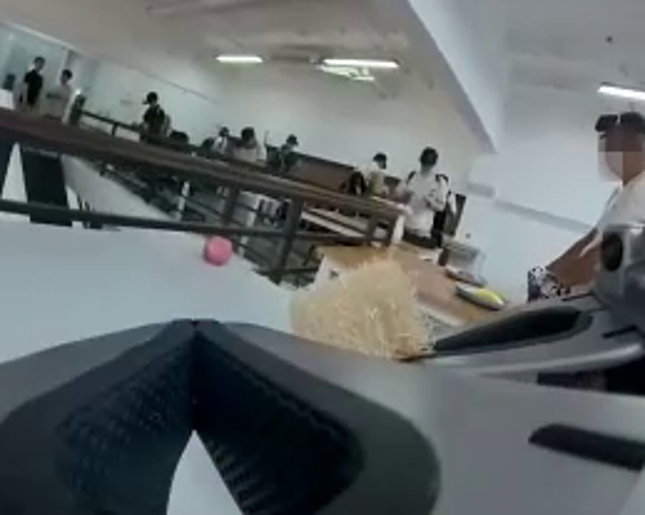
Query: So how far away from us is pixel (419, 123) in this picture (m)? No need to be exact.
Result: 5.78 m.
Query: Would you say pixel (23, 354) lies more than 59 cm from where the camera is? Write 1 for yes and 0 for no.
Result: 0
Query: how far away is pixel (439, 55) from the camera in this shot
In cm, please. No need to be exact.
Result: 260 cm.
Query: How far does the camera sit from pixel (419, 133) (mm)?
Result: 5793 mm.
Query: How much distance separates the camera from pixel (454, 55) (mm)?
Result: 2760 mm.
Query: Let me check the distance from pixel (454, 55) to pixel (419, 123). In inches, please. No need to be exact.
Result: 122 in.
